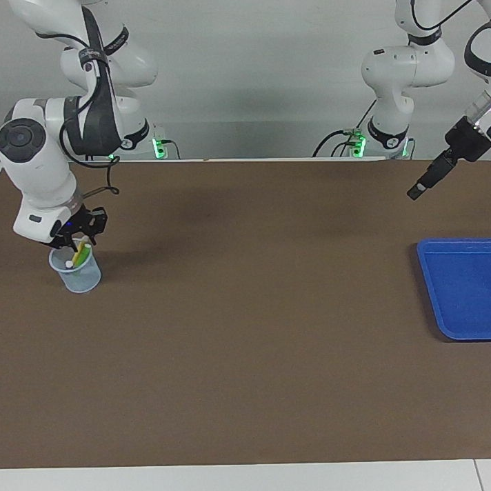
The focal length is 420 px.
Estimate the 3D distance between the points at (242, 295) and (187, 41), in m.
1.088
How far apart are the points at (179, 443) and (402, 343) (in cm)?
50.8
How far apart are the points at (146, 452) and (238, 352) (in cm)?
25.7
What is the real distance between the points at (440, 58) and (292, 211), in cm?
55.5
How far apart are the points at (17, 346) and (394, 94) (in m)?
1.124
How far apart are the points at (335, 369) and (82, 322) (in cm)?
56.5
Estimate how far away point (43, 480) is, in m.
0.763
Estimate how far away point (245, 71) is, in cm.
169.3
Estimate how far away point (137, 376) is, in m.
0.878
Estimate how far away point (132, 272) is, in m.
1.021
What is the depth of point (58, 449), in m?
0.793
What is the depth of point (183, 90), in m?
1.760
